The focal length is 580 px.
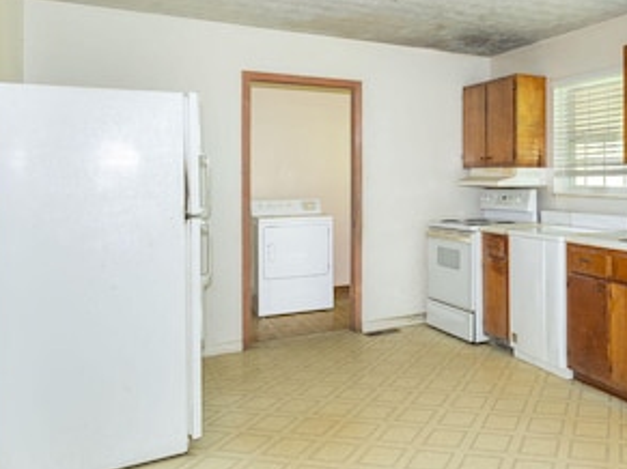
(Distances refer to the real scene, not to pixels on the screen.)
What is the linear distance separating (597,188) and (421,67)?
1.93 meters

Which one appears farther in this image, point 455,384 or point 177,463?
point 455,384

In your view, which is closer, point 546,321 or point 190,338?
point 190,338

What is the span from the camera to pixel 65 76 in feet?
14.3

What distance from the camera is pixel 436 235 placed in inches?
193

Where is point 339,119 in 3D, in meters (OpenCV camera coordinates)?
(0.33, -1.32, 6.65)

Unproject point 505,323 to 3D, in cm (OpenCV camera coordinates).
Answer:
(142, 66, 416)

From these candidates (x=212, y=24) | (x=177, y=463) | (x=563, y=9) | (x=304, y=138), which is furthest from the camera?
(x=304, y=138)

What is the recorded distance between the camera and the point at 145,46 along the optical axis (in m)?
4.46

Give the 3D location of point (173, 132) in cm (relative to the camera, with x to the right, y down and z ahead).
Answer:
(-61, -49, 294)

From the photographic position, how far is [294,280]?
18.9ft

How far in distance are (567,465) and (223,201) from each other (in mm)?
3040

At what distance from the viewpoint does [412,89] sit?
5030mm

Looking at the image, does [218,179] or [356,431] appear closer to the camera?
[356,431]

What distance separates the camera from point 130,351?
2978mm

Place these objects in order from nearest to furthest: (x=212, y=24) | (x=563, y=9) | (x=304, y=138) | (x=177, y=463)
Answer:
(x=177, y=463)
(x=563, y=9)
(x=212, y=24)
(x=304, y=138)

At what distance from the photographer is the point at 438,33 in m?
4.45

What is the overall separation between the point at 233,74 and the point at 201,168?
175 centimetres

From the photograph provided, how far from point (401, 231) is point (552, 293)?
1722 millimetres

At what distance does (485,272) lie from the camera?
4387 millimetres

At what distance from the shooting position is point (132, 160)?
290 cm

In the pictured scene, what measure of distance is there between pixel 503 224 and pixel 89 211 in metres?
3.06

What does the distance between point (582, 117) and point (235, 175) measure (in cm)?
271
